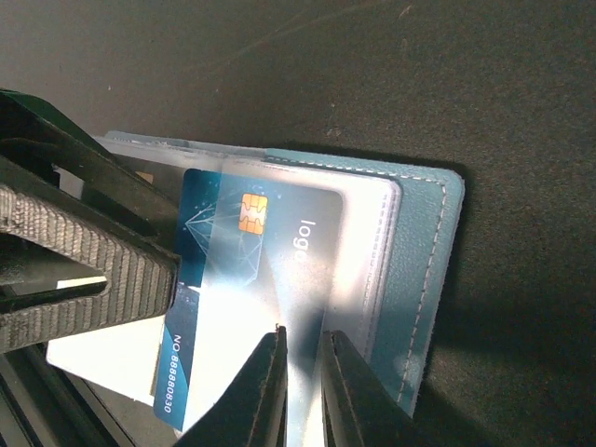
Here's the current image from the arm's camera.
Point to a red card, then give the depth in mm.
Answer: I can't answer that: there isn't a red card in the photo.
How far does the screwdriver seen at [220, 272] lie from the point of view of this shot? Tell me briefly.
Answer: There isn't a screwdriver in this view.
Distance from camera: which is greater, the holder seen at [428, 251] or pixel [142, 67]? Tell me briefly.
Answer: Pixel [142, 67] is the farther one.
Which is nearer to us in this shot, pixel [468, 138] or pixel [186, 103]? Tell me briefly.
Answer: Pretty sure it's pixel [468, 138].
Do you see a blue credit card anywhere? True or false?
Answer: True.
